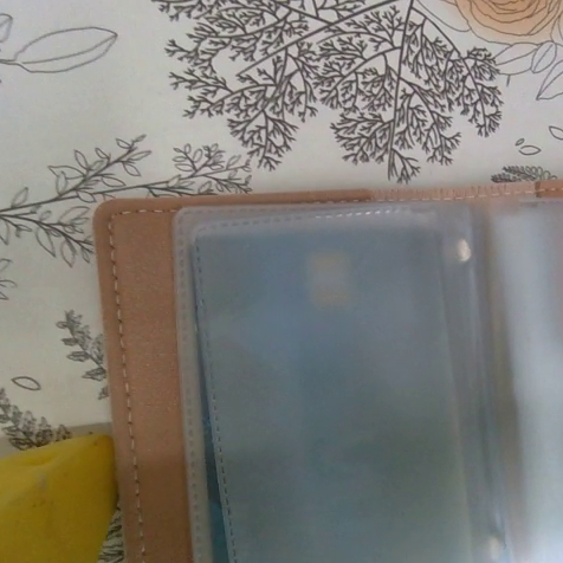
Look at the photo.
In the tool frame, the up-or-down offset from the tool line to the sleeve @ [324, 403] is 2 mm up.
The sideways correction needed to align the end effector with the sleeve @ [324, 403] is 5 mm to the left.
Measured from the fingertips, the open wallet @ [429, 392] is 29 mm away.
